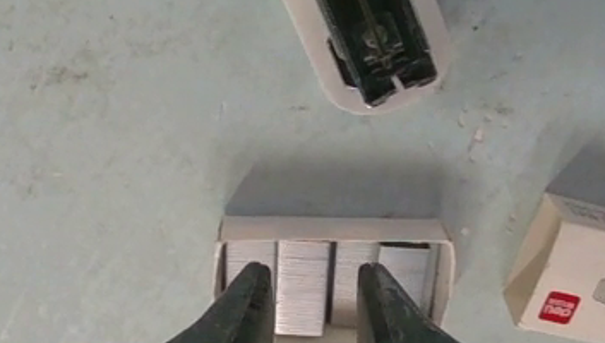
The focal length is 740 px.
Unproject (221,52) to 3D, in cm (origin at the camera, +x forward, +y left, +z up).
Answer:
(16.7, 1.8, 2.7)

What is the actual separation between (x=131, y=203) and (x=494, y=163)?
0.291ft

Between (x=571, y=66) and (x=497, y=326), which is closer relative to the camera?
(x=571, y=66)

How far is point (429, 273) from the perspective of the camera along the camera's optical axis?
0.176 metres

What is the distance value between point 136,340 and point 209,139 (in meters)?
0.060

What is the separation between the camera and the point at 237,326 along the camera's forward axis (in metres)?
0.106

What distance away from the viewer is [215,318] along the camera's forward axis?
0.111m

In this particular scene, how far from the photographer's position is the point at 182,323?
19.3 cm

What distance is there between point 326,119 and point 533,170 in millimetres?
53

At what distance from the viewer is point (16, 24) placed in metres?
0.163

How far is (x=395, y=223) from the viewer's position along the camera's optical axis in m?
0.180

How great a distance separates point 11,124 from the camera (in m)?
0.171

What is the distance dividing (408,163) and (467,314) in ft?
0.154

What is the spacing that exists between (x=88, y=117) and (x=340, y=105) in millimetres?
58

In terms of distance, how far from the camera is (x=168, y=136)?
0.174 metres

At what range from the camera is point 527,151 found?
7.02 inches

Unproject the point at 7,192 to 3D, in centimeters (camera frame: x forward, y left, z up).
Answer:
(17.7, 7.0, -0.5)

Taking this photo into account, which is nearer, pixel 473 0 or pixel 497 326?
pixel 473 0

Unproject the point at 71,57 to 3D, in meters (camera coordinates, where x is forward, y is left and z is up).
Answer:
(0.166, 0.051, 0.025)
